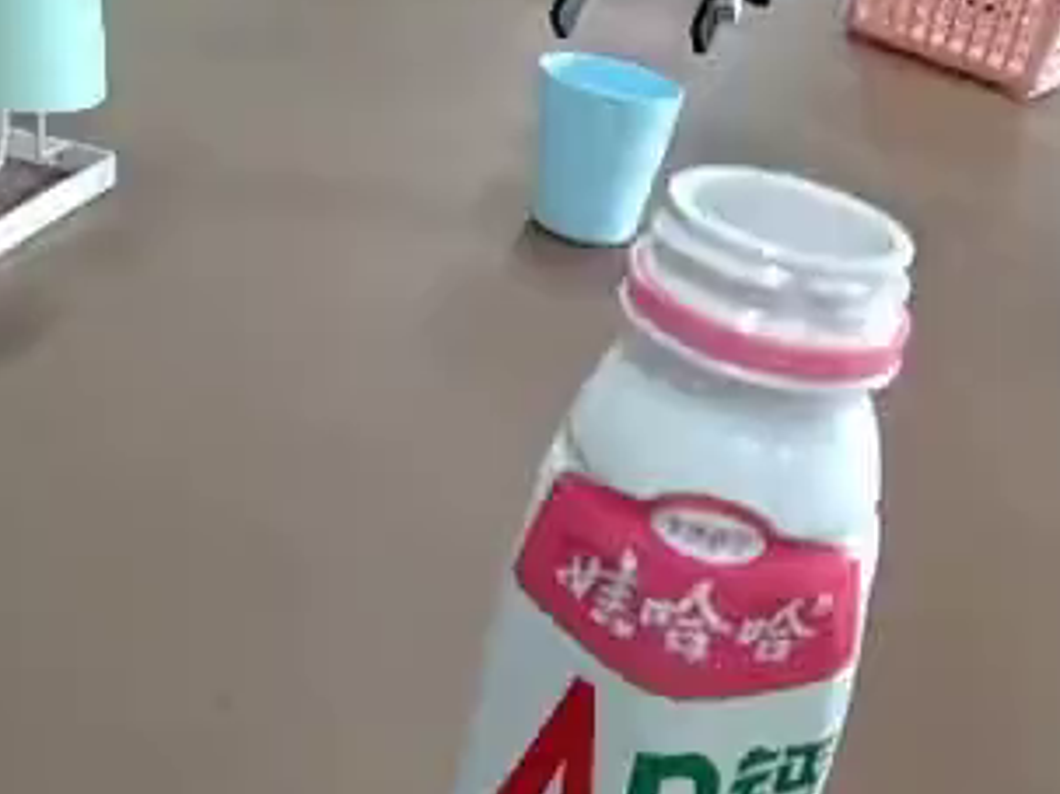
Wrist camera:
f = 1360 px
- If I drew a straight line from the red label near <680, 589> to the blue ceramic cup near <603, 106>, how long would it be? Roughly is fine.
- I'd say 53 centimeters.
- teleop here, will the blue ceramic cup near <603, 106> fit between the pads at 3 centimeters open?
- No.
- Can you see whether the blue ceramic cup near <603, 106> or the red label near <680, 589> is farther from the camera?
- The blue ceramic cup is the farther one.
